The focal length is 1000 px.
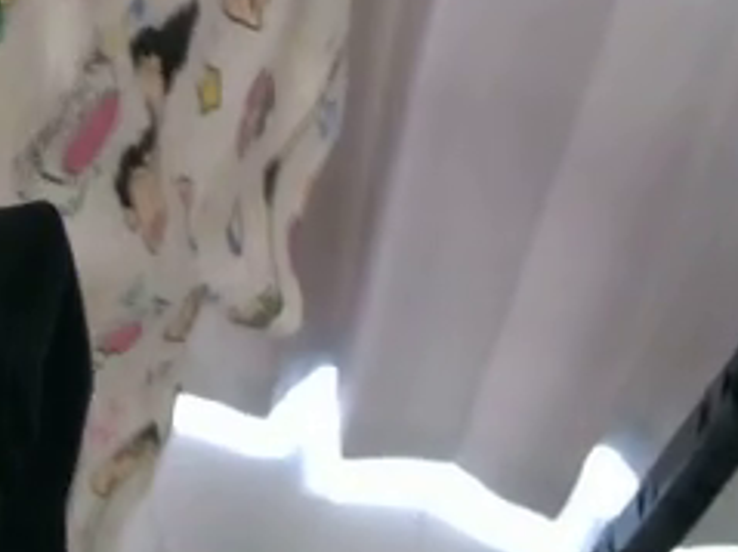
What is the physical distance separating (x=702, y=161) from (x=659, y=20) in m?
0.162

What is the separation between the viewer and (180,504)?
1140 millimetres

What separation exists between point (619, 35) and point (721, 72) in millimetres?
96

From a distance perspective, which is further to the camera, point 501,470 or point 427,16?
point 501,470

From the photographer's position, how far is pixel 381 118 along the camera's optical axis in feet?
3.084

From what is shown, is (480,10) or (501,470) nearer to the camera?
(480,10)

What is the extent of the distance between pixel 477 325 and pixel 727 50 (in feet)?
1.328

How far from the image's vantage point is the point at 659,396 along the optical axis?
117.4 cm

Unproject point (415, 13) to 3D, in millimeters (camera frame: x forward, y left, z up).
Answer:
(864, -40, 227)

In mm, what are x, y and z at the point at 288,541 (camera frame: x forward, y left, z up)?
(1135, 90, -300)

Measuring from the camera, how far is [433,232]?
3.372 ft

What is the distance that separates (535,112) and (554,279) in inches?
8.31

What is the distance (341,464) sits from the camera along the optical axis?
1.200m

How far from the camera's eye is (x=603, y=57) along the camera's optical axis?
0.869 m

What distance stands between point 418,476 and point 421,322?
0.701 feet

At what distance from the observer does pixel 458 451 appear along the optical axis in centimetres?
122.1

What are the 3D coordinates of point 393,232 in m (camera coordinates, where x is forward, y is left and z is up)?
(1.033, -0.026, 0.044)

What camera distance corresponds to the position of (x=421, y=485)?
1199 millimetres

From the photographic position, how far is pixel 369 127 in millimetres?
949

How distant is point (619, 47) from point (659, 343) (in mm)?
388
